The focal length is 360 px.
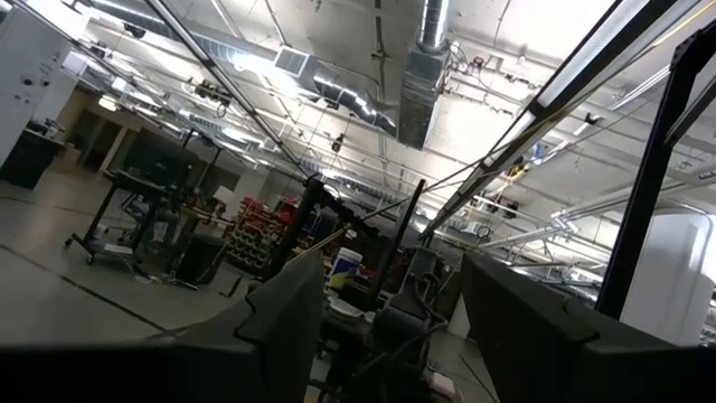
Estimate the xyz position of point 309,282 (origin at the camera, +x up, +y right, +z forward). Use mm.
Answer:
(-18, -12, 85)

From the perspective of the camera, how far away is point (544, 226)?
15.589 feet

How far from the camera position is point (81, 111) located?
4.734m

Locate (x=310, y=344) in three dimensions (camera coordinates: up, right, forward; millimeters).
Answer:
(-33, -12, 85)

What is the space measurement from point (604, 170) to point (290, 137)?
376.3 centimetres

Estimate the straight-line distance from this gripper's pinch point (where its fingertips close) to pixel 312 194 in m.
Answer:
1.007

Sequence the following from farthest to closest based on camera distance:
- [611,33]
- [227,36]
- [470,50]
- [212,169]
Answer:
[212,169], [227,36], [470,50], [611,33]

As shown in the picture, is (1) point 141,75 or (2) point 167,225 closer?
(2) point 167,225

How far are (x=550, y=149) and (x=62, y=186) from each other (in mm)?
5675

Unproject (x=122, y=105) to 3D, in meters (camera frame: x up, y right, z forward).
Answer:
(1.332, -3.205, 4.819)

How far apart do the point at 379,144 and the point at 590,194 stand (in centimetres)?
249.0

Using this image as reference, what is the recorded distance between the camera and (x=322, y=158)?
17.046 feet

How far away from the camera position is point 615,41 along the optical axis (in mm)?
1367

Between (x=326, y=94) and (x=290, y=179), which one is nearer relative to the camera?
(x=326, y=94)

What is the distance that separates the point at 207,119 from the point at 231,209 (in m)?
1.347

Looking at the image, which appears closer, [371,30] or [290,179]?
[371,30]

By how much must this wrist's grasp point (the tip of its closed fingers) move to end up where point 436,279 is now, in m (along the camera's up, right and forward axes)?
(-0.086, 0.097, 0.404)

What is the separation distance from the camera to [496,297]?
0.082 meters

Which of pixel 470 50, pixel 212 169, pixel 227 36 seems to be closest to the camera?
pixel 470 50

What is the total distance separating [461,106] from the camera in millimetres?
3274

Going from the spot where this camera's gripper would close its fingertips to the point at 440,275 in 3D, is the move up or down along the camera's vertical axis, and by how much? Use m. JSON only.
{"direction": "down", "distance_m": 0.084}

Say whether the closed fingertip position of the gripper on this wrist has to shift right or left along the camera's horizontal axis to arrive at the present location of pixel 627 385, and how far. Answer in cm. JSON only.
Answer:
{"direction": "right", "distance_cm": 2.5}

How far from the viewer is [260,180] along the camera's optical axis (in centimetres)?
487.7

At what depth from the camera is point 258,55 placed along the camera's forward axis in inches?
132.50

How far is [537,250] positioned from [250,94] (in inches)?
173.19

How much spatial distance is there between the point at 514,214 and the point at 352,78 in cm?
285.5

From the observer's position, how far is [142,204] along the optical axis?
12.710 feet
